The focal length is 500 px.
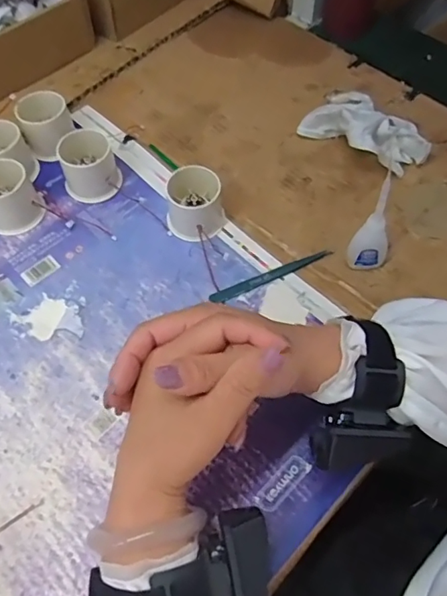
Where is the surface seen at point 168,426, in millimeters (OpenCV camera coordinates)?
(-31, 71, 285)

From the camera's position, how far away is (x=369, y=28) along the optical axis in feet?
2.160

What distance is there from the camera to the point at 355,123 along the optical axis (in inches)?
19.58

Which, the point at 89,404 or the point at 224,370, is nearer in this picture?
the point at 224,370

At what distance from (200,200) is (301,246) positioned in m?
0.108

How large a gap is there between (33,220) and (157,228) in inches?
4.73

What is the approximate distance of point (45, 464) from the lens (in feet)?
1.272

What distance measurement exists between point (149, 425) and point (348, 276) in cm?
25.7

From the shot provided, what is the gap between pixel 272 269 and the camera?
0.469 metres

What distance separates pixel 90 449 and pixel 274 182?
315 mm

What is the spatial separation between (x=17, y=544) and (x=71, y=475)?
5.5cm

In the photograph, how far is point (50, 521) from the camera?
1.206ft

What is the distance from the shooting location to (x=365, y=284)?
0.459 meters

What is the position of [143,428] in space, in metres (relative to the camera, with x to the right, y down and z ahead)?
(-0.044, 0.072, 0.285)

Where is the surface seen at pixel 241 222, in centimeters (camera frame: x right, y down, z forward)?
(1.9, -7.7, 49.8)

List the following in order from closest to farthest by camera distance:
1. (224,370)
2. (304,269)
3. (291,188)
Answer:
(224,370)
(304,269)
(291,188)

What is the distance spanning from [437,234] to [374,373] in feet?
0.707

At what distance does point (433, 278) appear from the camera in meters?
0.466

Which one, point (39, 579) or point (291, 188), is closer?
point (39, 579)

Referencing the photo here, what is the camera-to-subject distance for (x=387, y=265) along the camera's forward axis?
0.471 metres

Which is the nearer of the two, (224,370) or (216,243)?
(224,370)

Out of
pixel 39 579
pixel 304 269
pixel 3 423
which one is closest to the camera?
pixel 39 579

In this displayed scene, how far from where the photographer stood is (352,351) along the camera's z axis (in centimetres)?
32.6
